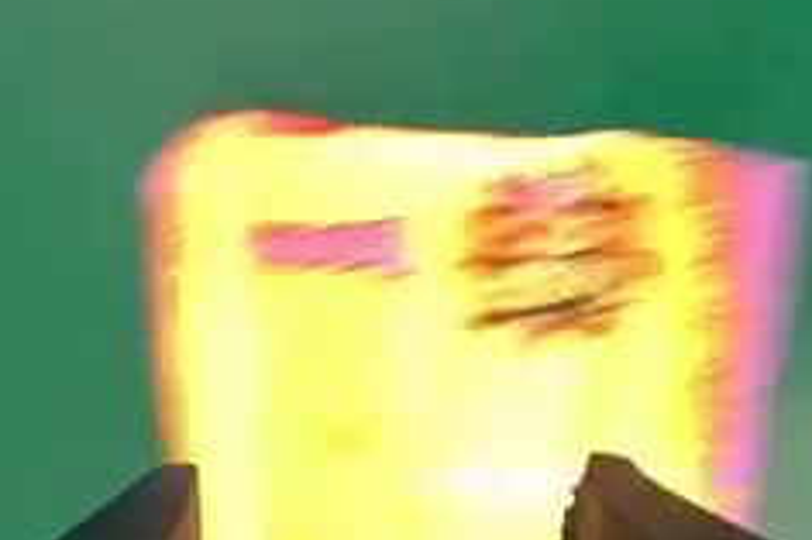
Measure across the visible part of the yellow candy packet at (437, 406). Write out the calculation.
Actual span ≈ 8.4 cm
Edges: (156, 366), (762, 452)
Apparent span = √((762 - 156)² + (452 - 366)²) = 612 px
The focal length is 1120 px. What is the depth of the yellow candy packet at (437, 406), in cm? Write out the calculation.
Depth = focal length × actual span / apparent span = 1120 × 8.4 / 612 = 15.4 cm
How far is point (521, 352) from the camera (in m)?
0.142
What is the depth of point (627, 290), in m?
0.136
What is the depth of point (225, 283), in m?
0.153
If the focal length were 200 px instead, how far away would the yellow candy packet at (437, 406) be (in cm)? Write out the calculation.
Depth = focal length × actual span / apparent span = 200 × 8.4 / 612 = 2.7 cm
